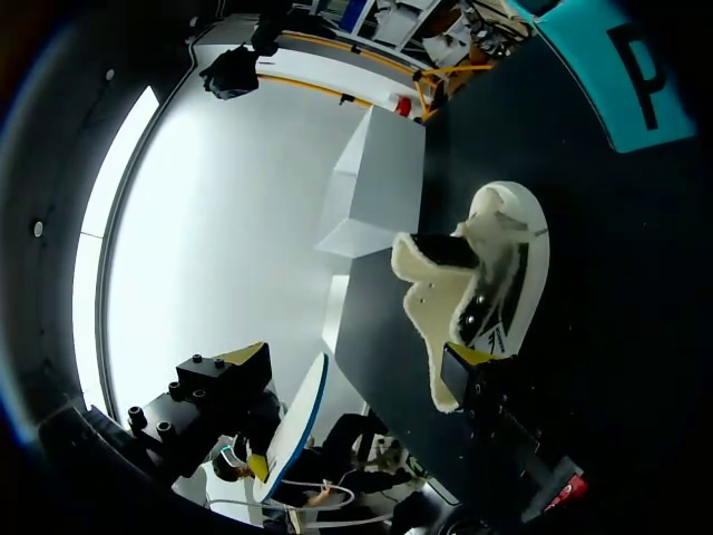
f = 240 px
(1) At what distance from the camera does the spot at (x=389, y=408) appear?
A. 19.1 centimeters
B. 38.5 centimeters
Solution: B
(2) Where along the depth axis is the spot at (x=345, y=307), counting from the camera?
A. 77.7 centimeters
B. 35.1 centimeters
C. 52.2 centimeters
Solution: A
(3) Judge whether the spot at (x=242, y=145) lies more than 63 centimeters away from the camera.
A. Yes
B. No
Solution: A
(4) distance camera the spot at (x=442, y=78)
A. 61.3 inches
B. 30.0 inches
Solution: A
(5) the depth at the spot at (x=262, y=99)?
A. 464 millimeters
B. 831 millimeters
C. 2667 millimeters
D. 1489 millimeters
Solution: D
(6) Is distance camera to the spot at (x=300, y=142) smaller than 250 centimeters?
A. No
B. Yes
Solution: B
